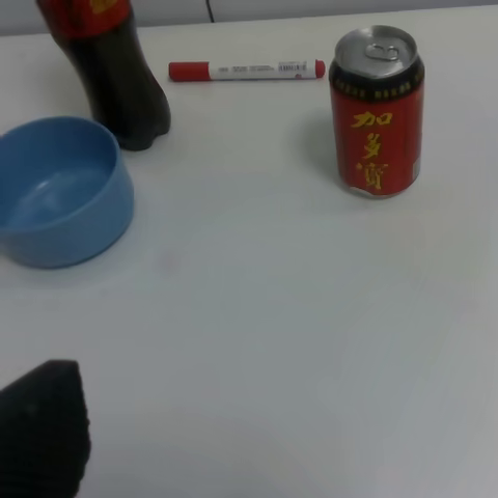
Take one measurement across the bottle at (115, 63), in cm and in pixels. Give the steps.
Physical size ~ 5.1 cm
Endpoints: (81, 79), (142, 51)
Size in pixels = sqrt((142 - 81)**2 + (79 - 51)**2) = 67 px
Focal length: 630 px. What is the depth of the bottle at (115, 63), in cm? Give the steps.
Depth = focal length * physical size / size in pixels = 630 * 5.1 / 67 = 48.0 cm
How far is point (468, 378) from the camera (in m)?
0.411
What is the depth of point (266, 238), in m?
0.490
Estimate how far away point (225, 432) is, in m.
0.397
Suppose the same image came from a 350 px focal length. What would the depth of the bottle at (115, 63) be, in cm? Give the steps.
Depth = focal length * physical size / size in pixels = 350 * 5.1 / 67 = 26.6 cm
